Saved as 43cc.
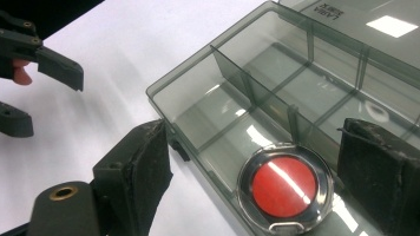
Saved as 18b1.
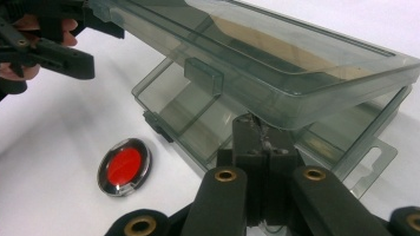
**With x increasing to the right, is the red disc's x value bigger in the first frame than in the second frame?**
yes

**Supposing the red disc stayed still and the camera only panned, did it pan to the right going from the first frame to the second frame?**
yes

